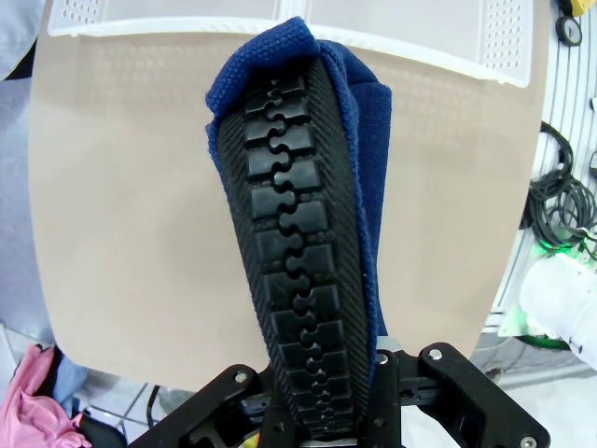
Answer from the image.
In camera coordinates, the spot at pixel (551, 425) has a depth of 130.2 centimetres.
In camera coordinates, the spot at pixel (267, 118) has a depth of 6.3 centimetres.
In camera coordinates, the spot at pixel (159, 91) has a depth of 29.4 centimetres.
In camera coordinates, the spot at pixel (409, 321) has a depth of 39.2 centimetres.
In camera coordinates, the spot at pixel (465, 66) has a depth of 23.2 centimetres.
